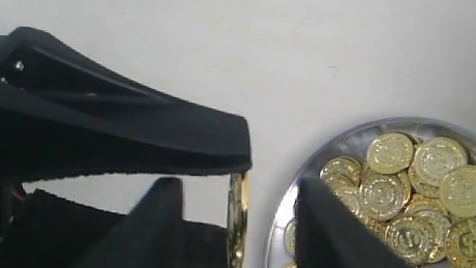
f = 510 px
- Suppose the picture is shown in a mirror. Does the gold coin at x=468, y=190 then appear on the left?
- Yes
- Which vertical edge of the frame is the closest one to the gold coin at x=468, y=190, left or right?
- Right
